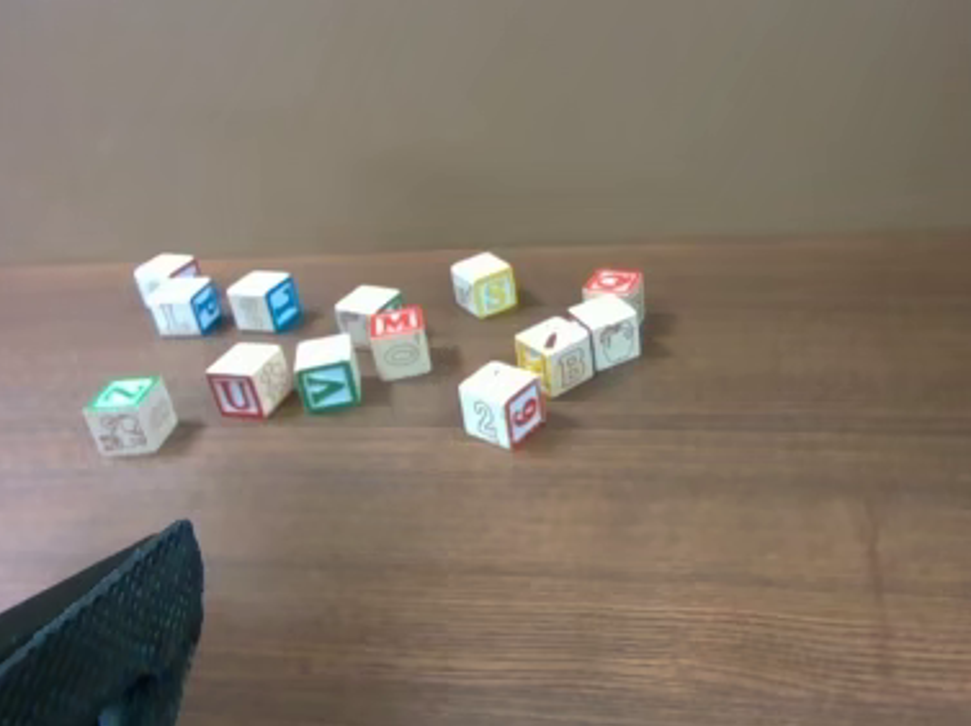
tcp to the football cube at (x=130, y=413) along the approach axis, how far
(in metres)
Approx. 0.290 m

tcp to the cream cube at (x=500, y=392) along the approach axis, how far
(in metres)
Approx. 0.281 m

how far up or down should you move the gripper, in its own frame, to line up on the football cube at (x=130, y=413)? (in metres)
0.176 m down

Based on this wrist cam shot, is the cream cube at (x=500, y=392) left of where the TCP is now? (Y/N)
Y

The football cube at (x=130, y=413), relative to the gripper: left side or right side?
Left

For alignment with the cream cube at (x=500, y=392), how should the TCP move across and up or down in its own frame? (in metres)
0.053 m left, then 0.156 m down

